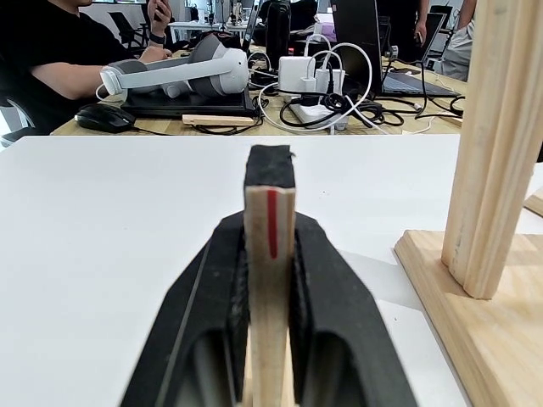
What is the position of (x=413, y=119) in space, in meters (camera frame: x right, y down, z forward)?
(0.331, -0.210, 0.593)

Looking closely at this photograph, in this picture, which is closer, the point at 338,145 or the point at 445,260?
the point at 445,260

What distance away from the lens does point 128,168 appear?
34.4 cm

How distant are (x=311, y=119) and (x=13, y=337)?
0.49m

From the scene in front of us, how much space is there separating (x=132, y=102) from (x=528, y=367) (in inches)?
25.47

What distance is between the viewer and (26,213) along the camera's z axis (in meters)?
0.26

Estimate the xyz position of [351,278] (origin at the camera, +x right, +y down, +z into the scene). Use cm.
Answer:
(1.9, 1.6, 6.0)

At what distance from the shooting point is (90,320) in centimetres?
17.7

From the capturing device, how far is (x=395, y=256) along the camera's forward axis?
235 millimetres

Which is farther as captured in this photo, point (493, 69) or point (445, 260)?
point (445, 260)

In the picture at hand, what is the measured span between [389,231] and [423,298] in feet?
0.26

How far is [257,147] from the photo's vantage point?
7.6 centimetres

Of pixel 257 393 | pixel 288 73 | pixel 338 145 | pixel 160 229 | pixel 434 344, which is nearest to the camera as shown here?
pixel 257 393

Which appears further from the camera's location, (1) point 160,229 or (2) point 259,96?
(2) point 259,96

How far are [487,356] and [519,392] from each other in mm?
20

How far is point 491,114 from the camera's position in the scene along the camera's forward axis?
0.13 meters

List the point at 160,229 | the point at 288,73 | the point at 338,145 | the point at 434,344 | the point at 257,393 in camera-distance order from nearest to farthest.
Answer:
the point at 257,393, the point at 434,344, the point at 160,229, the point at 338,145, the point at 288,73

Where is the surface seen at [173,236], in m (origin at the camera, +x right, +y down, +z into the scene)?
(-0.092, 0.025, 0.246)

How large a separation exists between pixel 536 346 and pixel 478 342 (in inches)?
1.42

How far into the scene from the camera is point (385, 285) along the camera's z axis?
0.685 ft

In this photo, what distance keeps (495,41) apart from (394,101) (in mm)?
660

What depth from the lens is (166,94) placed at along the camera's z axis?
547mm

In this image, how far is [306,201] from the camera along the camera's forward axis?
30.0 cm
